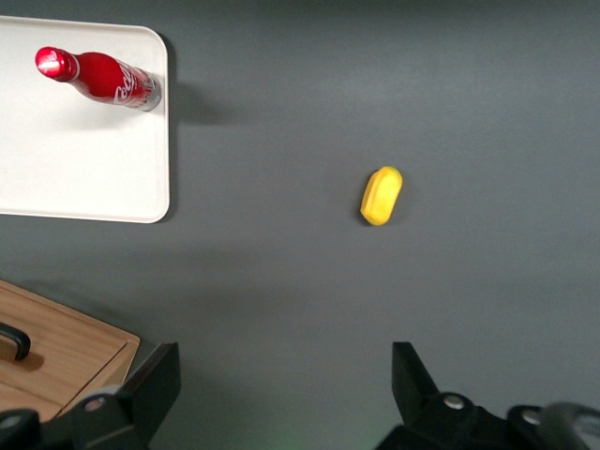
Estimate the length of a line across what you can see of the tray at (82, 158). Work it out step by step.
Actual span ≈ 26.8 cm
Opposite edges: (84, 22), (84, 218)
Span in the image = 218 - 22 = 196 px
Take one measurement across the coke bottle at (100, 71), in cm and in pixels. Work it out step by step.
Actual span ≈ 4.8 cm
Opposite edges: (89, 98), (107, 56)
Span in the image = sqrt((107 - 89)^2 + (98 - 56)^2) = 46 px
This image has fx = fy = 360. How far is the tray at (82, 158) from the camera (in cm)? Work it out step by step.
Depth = focal length * actual span / span in the image = 360 * 26.8 / 196 = 49.2 cm
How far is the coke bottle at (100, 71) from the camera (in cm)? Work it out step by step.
Depth = focal length * actual span / span in the image = 360 * 4.8 / 46 = 37.6 cm
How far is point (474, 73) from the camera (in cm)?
49.4
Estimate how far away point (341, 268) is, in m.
0.551
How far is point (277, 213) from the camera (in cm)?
53.2
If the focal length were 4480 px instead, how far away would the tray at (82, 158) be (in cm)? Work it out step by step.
Depth = focal length * actual span / span in the image = 4480 * 26.8 / 196 = 612.6 cm
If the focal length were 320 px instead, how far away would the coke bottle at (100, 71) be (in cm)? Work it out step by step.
Depth = focal length * actual span / span in the image = 320 * 4.8 / 46 = 33.4 cm
